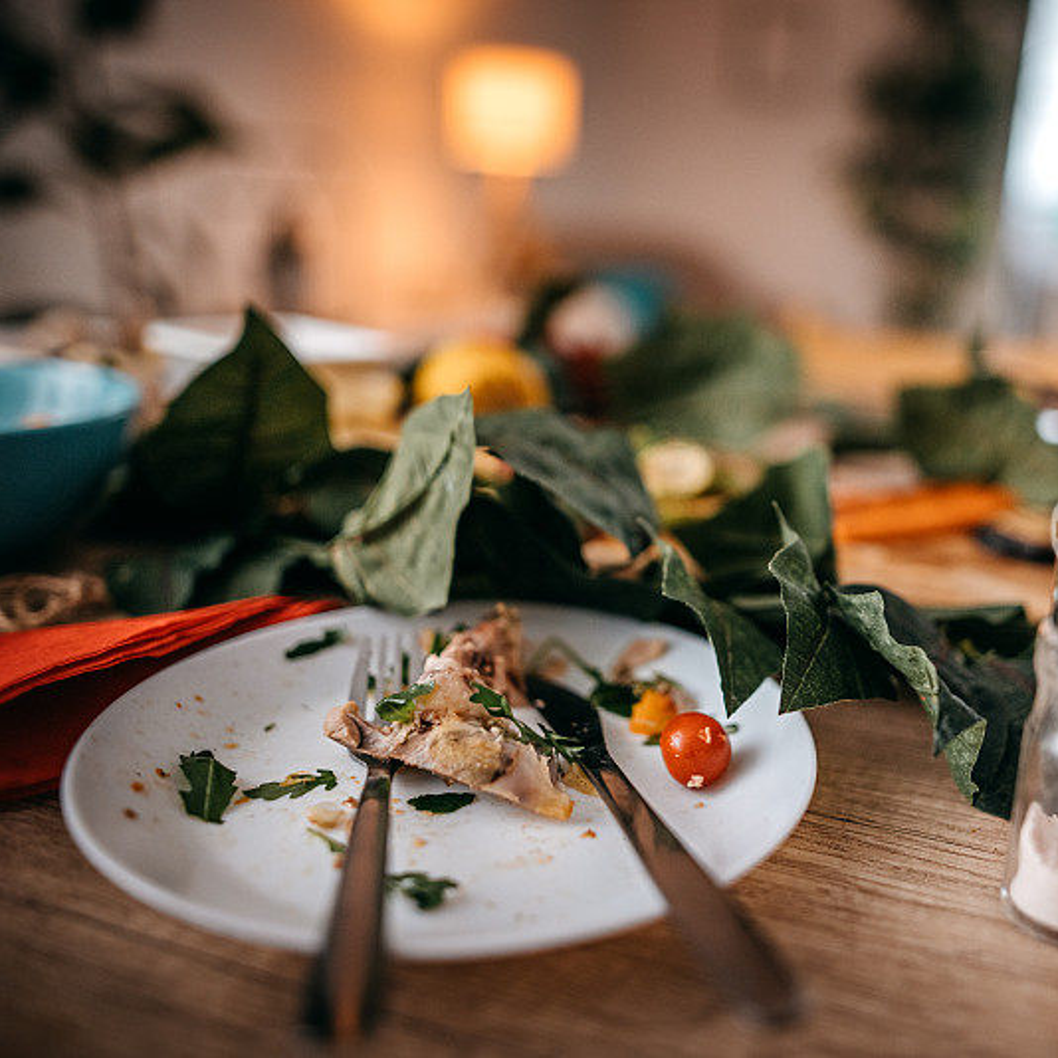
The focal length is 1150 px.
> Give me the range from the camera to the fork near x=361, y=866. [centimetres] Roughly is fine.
About 35 cm from the camera.
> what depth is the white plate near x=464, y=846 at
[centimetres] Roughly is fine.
Depth: 40 cm.
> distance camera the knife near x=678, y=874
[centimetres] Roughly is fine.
Somewhere near 36 cm.
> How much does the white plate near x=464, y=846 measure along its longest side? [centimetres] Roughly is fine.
It measures roughly 26 cm.
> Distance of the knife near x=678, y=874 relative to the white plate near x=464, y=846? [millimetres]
Straight line: 89 mm.
